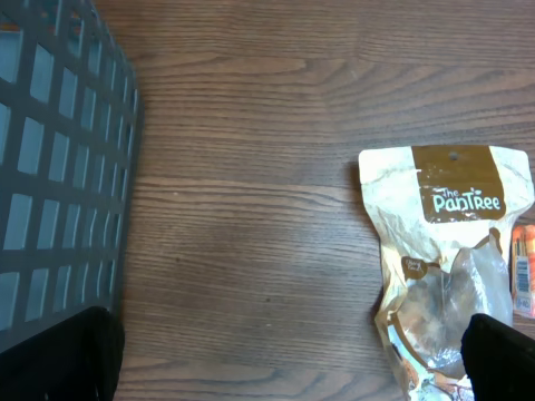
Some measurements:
Query: If this image were displayed normally, would the Pantree pouch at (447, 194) show up on the right or left half?
Result: right
Query: Should a stitched panorama frame go on the right or left edge to reveal more space on the Pantree pouch's side of the gripper?
Result: right
